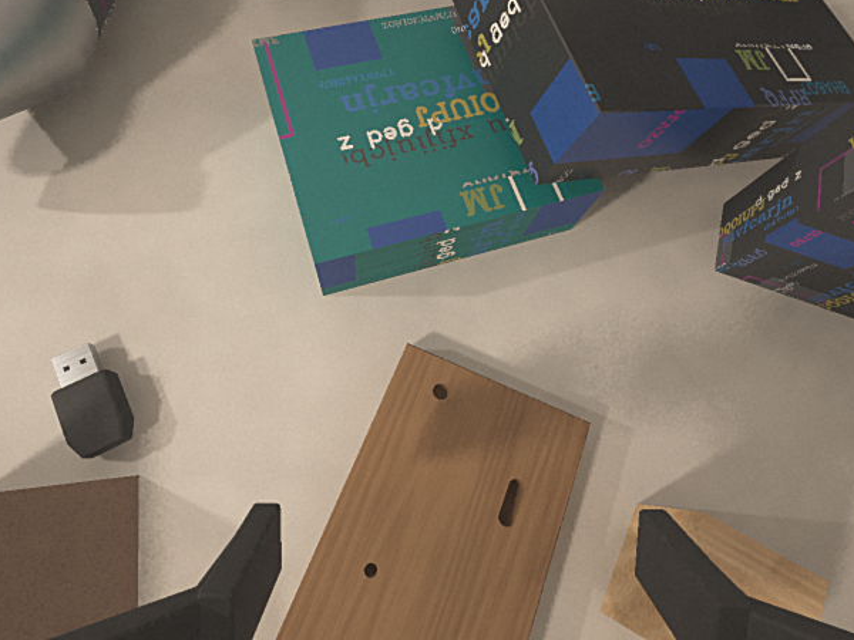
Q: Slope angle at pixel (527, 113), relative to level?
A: 76°
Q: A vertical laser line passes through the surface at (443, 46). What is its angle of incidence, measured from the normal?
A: 0°
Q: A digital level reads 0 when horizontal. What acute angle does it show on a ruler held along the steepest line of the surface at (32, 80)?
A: 80°
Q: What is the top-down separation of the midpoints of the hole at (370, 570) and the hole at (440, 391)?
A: 5.8 centimetres
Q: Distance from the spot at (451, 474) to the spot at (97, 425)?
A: 11.3 centimetres
